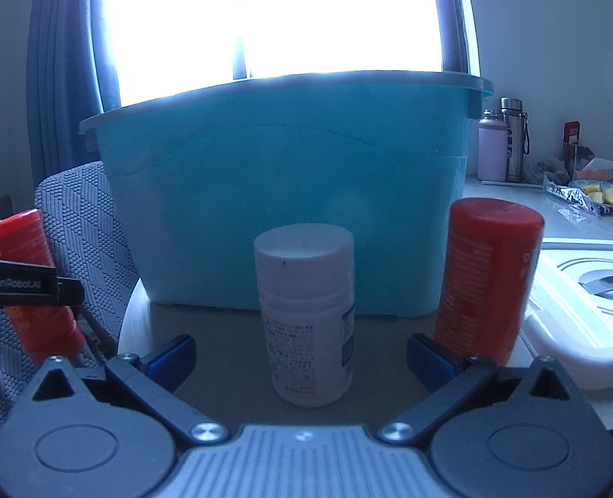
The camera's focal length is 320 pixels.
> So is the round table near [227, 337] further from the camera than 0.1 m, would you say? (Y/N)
Y.
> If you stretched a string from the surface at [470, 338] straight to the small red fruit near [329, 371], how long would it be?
I can't tell, because I don't see any small red fruit.
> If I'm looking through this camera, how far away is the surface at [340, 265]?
0.138 m.
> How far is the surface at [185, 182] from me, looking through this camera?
0.210 m.
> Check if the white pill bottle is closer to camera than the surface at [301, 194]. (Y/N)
Y.
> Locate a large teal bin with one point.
[288, 190]
